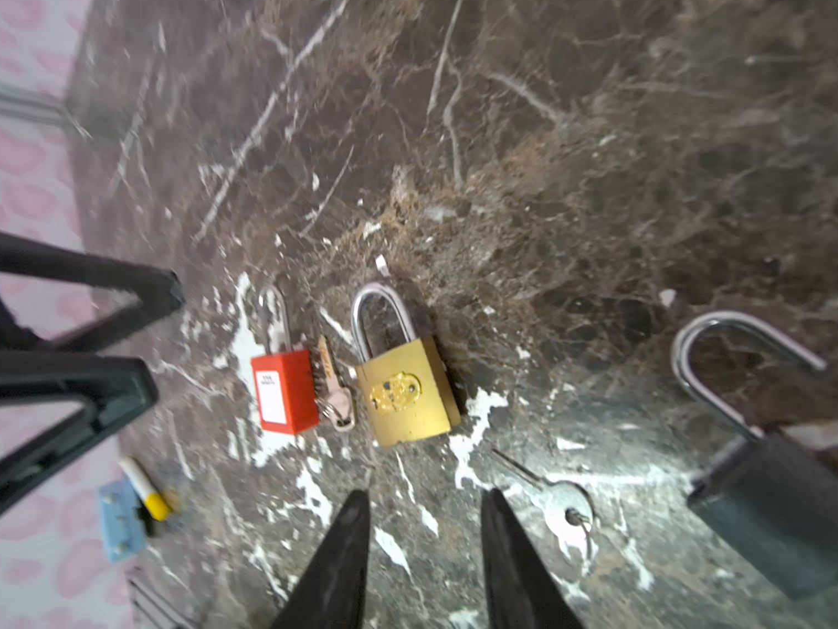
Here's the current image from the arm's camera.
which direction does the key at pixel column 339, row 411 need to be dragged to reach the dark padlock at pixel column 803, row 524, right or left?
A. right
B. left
A. right
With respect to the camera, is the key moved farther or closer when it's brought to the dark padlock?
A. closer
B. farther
A. closer
